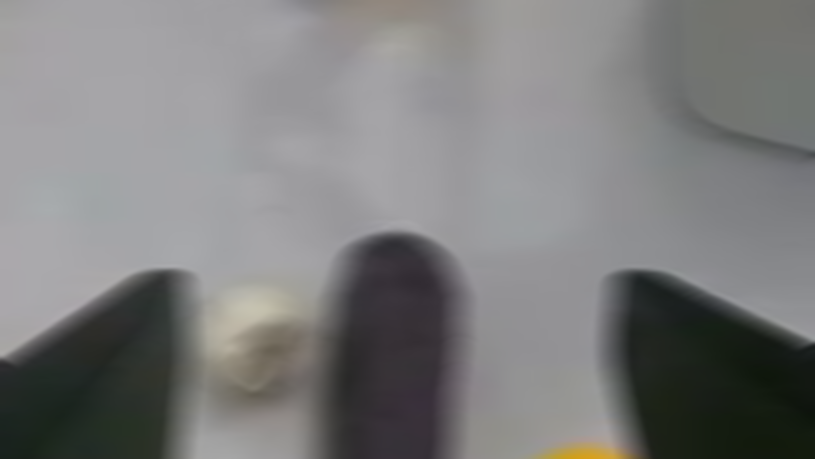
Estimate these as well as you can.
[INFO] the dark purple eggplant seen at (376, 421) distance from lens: 25.7 cm
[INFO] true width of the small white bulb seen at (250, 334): 3.3 cm
